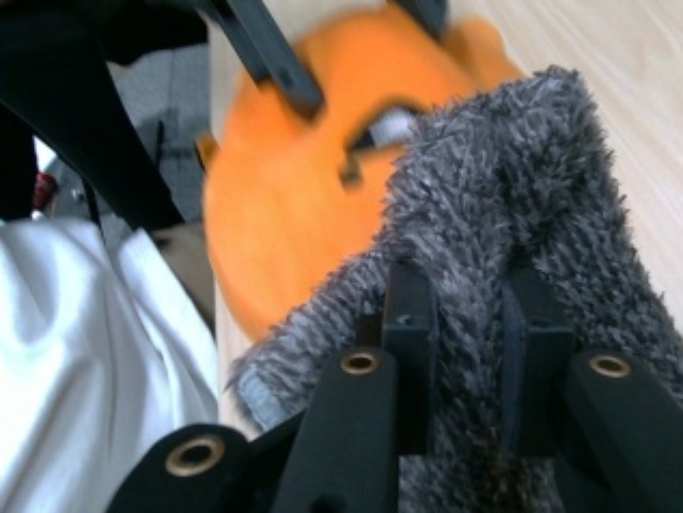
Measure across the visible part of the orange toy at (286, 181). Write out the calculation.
Physical size ≈ 8.7 cm
Opposite edges: (214, 264), (421, 30)
Size in pixels = √((421 − 214)² + (264 − 30)²) = 312 px
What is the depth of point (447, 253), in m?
0.085
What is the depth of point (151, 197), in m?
0.506
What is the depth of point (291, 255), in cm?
11.5
